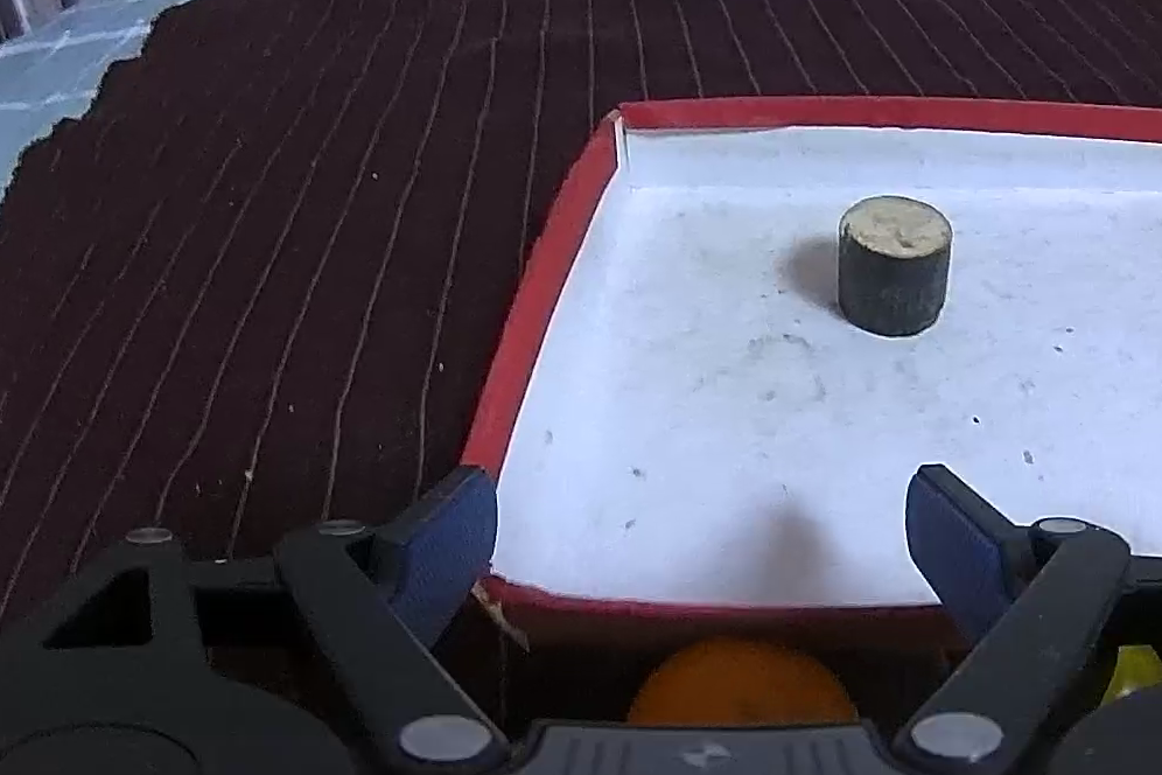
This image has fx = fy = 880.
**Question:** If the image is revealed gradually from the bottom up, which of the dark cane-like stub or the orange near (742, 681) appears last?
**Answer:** The dark cane-like stub.

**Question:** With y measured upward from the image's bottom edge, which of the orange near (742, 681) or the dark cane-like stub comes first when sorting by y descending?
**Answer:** The dark cane-like stub.

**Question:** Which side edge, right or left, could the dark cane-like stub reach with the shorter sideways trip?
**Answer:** Right.

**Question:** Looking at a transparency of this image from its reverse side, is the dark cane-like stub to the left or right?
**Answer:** Left.

